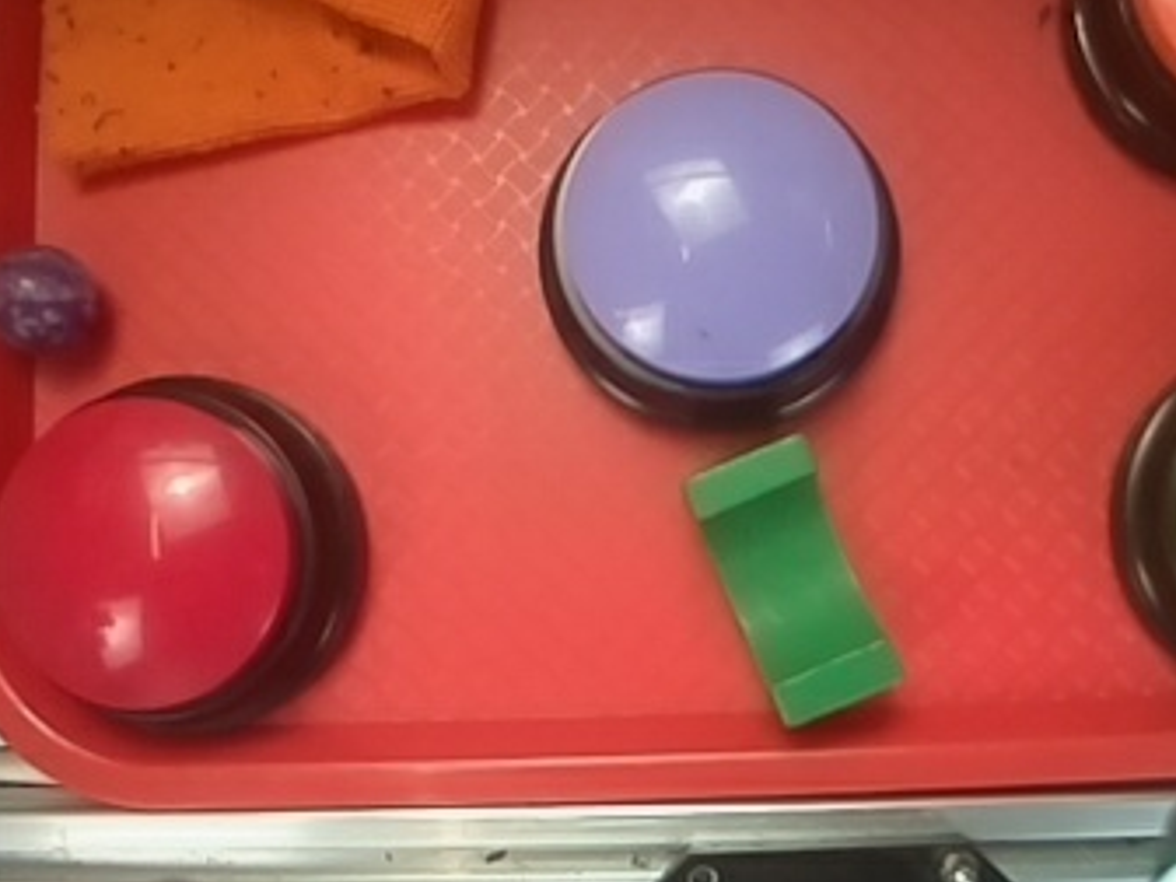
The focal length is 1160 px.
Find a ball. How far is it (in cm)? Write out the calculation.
Location: (43, 302)
Opposite edges: (45, 246), (45, 358)
Size in the image = 358 - 246 = 112 px
Real size ~ 2.7 cm
Depth = focal length * real size / size in the image = 1160 * 2.7 / 112 = 28.0 cm
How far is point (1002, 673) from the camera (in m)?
0.288
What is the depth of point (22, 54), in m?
0.285
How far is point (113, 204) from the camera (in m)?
0.288
